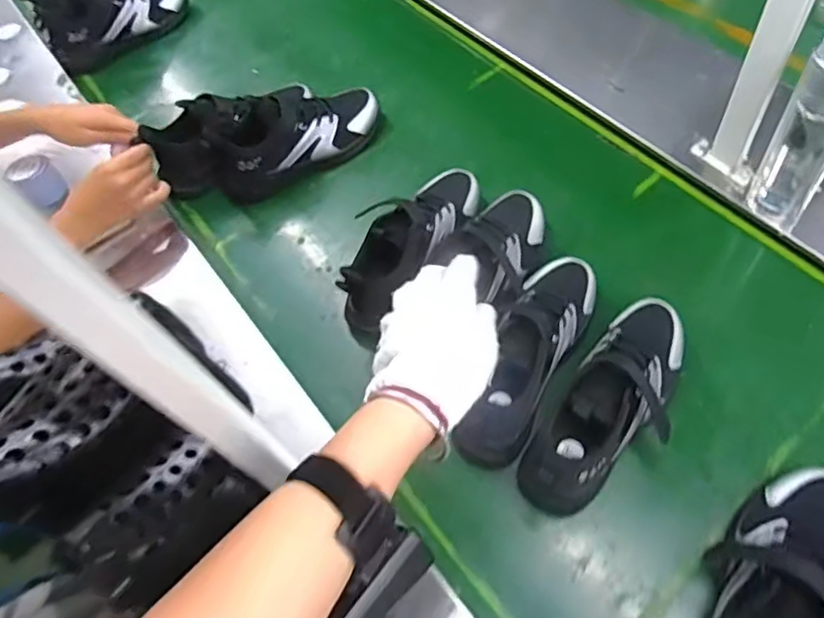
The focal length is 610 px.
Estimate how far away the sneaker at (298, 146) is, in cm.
89.9
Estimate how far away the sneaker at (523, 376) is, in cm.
67.3
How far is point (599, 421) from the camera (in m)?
0.588
